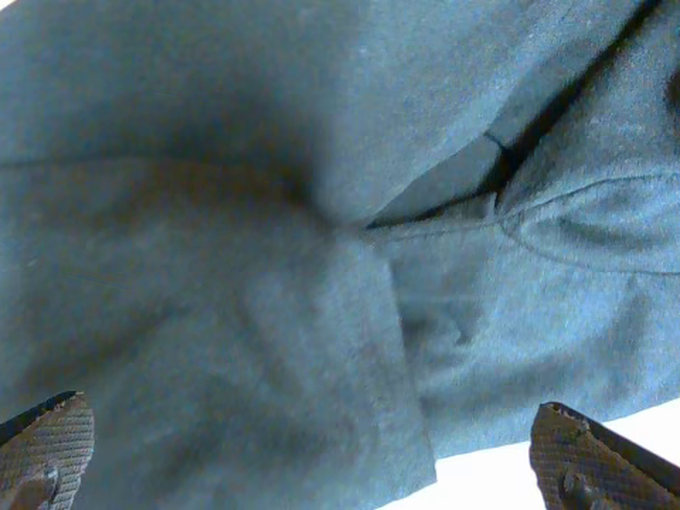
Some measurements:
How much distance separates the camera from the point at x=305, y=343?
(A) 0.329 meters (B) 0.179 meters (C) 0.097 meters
B

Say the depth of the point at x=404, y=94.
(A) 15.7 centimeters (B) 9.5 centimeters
A

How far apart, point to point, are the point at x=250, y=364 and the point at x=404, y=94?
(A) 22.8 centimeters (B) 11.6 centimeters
B

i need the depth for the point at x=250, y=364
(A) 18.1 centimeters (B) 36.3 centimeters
A

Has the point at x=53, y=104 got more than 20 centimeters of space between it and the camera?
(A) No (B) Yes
A

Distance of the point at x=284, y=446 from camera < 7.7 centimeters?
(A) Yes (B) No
B

